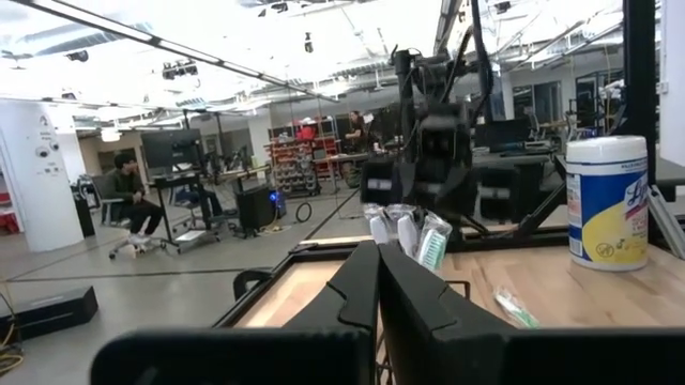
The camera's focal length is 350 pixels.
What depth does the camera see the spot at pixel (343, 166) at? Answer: approximately 494.4 cm
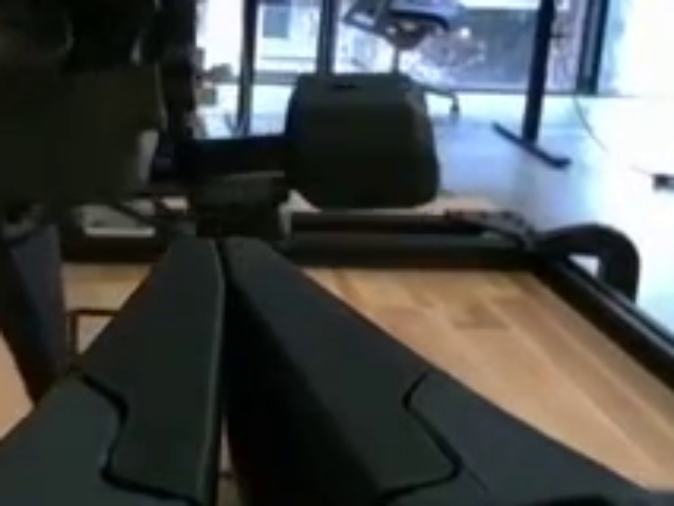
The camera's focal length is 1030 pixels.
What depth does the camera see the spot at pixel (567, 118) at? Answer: approximately 484.4 cm
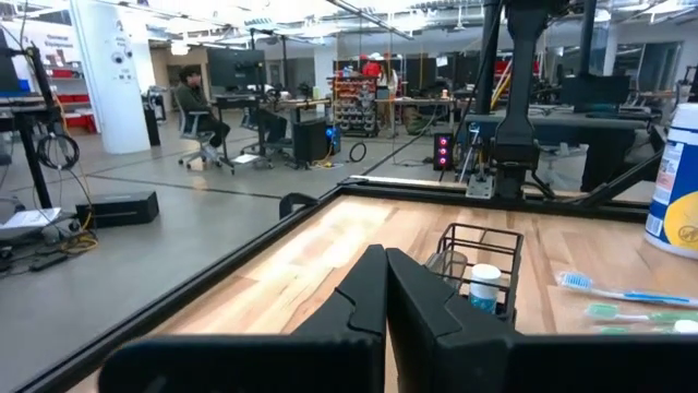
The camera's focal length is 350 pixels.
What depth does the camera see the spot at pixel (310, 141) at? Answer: approximately 371.1 cm
